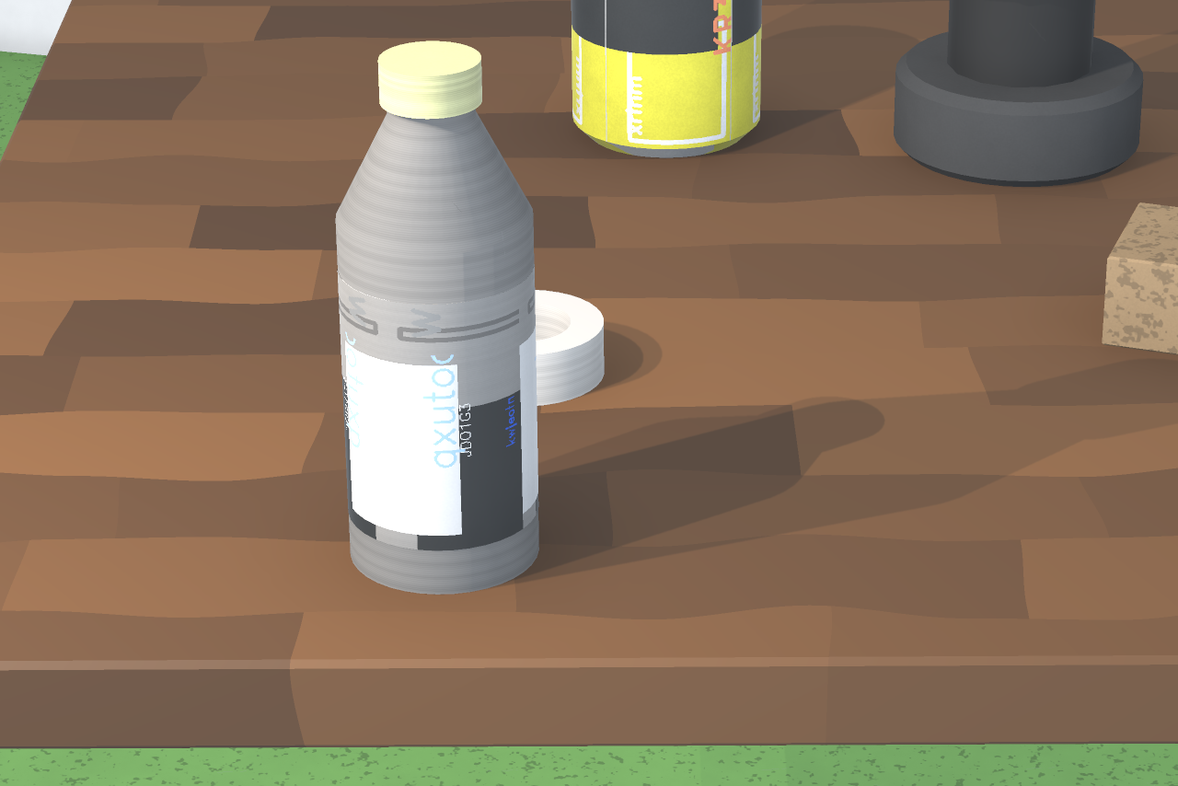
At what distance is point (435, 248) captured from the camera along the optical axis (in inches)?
38.13

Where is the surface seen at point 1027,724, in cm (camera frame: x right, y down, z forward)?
(12.9, 9.7, 98.8)

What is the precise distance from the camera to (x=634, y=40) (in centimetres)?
131.4

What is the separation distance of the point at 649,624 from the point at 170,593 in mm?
146

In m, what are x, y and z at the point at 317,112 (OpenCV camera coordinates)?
(-0.112, -0.116, 1.388)

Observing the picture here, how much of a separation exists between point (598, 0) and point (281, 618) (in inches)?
15.50

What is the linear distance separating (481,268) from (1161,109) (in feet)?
1.62

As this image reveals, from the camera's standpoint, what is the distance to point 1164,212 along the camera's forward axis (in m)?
1.20

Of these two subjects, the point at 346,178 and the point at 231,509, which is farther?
the point at 346,178

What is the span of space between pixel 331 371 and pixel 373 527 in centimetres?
15.4

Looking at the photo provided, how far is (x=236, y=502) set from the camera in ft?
3.52

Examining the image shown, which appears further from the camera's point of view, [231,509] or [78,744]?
[231,509]

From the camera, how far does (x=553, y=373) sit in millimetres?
1131

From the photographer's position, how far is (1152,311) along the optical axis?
3.813ft

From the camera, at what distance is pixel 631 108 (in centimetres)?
132.6

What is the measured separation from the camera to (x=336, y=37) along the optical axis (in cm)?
147.2

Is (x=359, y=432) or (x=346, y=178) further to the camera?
(x=346, y=178)

